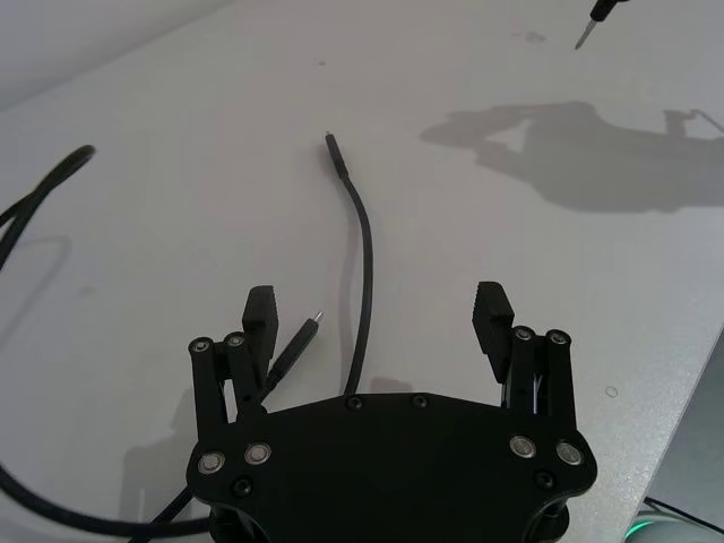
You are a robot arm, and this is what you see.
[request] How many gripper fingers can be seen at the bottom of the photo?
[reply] There are two gripper fingers.
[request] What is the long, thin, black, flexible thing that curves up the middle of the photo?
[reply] A black cable
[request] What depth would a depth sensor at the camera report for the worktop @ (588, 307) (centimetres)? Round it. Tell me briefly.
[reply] 25 centimetres.
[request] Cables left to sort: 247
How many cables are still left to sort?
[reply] 247 cables
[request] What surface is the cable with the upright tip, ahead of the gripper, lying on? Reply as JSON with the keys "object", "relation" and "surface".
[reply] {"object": "black cable", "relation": "on", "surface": "pale tabletop"}
